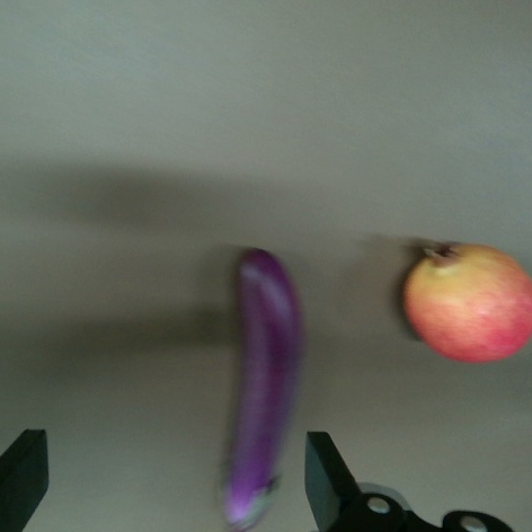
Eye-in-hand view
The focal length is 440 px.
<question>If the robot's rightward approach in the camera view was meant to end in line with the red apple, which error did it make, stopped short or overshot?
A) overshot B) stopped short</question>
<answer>B</answer>
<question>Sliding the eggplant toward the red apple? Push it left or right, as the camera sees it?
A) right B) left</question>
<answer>A</answer>
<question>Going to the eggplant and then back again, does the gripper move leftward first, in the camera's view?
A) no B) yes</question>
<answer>A</answer>
